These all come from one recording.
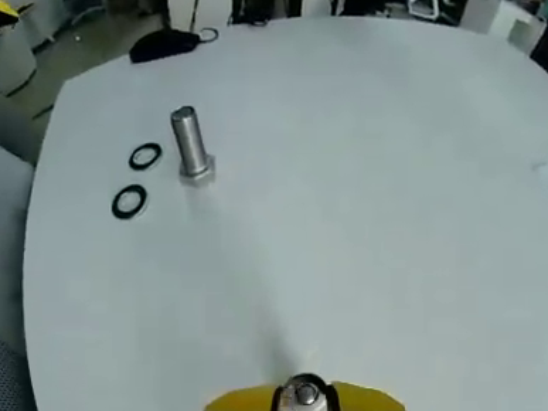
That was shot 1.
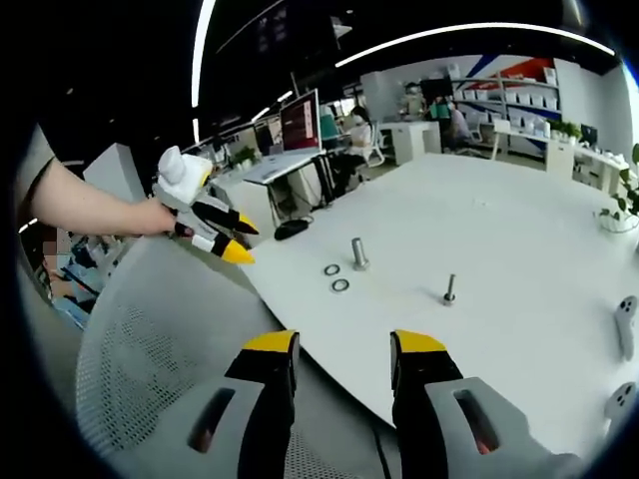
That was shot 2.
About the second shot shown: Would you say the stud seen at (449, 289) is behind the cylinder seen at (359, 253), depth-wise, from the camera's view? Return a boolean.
false
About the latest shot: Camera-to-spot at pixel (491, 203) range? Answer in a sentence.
The distance from the camera to the spot at pixel (491, 203) comes out to 50.2 centimeters.
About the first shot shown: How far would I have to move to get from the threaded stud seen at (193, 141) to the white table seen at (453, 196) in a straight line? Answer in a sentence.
From the threaded stud seen at (193, 141) to the white table seen at (453, 196) it is 22.8 centimeters.
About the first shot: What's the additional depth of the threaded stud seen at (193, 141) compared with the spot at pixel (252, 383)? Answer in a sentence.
The threaded stud seen at (193, 141) sits deeper in the scene than the spot at pixel (252, 383), by 5.8 centimeters.
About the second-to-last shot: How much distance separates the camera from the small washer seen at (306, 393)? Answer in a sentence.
From the lens, the small washer seen at (306, 393) is about 10.4 centimeters away.
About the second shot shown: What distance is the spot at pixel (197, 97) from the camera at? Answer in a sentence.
From where the picture was taken, the spot at pixel (197, 97) is about 325.0 centimeters away.
